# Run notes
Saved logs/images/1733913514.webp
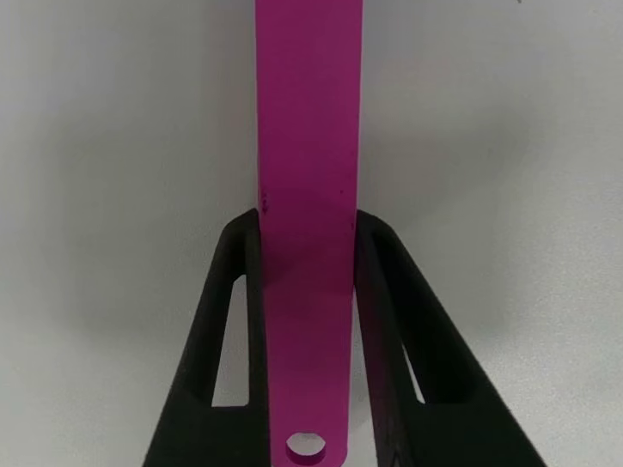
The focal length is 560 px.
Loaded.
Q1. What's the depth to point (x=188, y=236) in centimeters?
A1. 12.8

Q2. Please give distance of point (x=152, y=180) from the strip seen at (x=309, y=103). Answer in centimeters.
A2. 4.4

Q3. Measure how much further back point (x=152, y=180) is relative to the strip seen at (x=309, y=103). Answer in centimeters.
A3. 2.3

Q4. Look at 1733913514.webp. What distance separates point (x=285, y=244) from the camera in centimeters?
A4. 11.0

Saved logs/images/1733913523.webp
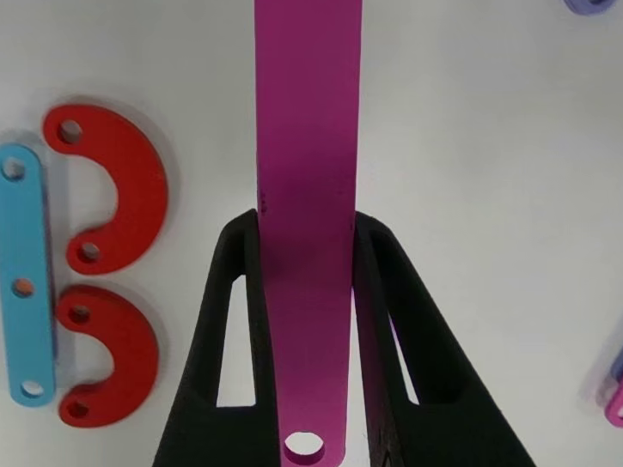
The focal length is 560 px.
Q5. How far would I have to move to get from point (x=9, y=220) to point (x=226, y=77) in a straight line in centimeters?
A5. 10.4

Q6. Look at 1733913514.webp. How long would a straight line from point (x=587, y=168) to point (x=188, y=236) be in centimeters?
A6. 9.0

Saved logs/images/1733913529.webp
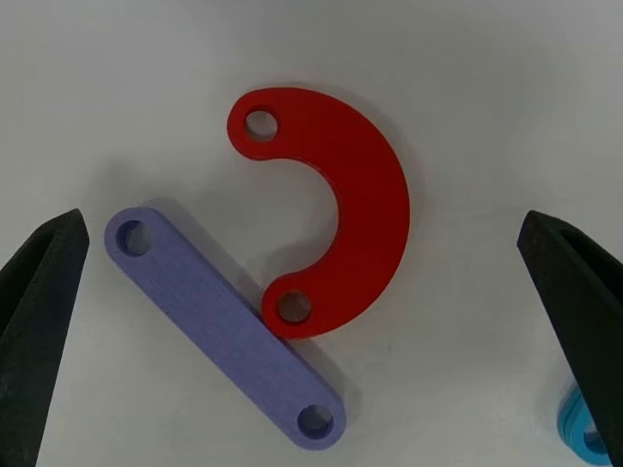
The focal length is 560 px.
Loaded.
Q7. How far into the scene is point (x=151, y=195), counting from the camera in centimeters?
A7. 15.7

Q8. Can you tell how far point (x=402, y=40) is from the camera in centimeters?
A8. 15.9

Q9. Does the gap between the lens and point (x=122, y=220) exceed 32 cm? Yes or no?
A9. No.

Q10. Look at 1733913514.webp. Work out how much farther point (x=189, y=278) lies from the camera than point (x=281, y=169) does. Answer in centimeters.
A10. 2.5

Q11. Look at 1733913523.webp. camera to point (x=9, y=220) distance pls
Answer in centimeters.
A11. 21.2

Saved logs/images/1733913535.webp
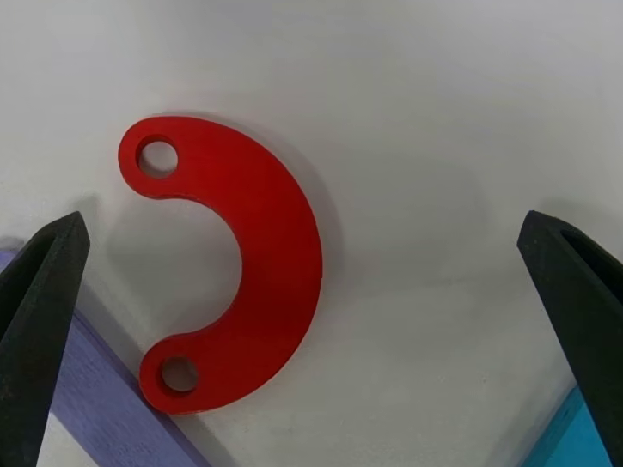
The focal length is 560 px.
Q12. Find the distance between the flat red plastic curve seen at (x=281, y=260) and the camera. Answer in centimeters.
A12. 12.9

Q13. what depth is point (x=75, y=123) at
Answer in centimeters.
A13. 13.2

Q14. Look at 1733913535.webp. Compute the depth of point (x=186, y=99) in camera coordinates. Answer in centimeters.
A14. 13.4

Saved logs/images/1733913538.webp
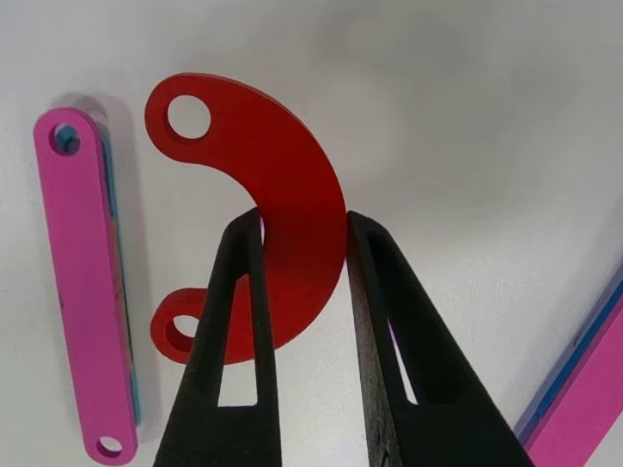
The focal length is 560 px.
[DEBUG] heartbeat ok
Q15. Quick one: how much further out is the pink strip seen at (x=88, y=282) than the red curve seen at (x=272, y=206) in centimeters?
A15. 5.1

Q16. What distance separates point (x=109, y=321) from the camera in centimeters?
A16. 17.8

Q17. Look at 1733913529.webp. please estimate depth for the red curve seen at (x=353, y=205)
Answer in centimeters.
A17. 15.4

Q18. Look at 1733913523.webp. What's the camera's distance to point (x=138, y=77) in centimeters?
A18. 21.4

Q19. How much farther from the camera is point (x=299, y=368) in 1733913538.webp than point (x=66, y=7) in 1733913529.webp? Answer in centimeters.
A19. 4.1

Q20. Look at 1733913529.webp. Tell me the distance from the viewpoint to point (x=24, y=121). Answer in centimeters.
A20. 15.5

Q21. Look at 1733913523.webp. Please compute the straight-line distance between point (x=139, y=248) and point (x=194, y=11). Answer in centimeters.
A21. 9.7

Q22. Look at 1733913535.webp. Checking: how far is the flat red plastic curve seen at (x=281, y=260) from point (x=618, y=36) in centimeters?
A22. 10.1

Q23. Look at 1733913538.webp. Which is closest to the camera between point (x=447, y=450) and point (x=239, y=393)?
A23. point (x=447, y=450)

